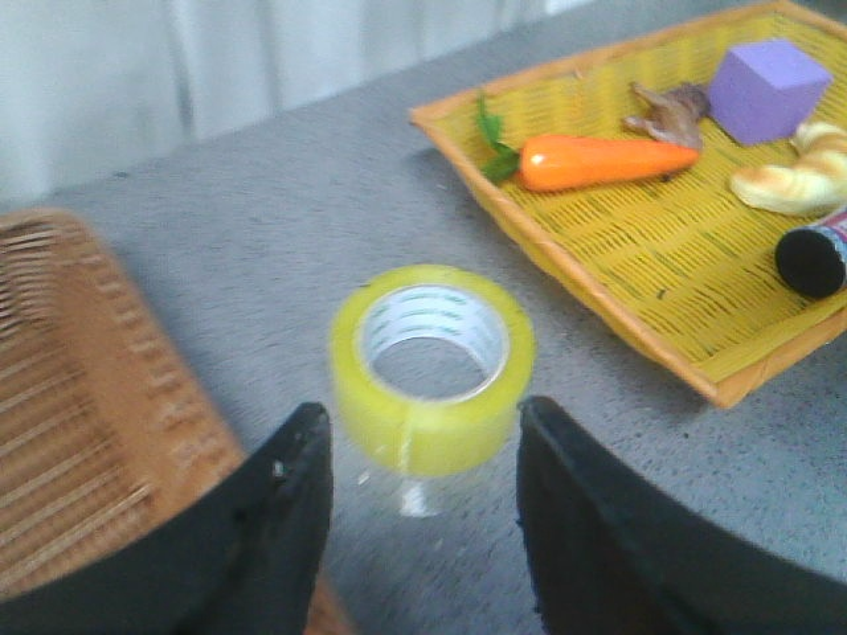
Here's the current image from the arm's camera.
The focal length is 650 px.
Prompt: Suppose the picture is rotated 270 degrees clockwise. Is the basket @ x=668, y=258 then in the top or bottom half?
Response: top

Prompt: Were the photo reflected across its horizontal midline, where would the purple block @ x=765, y=86 end up, left or right?
Response: right

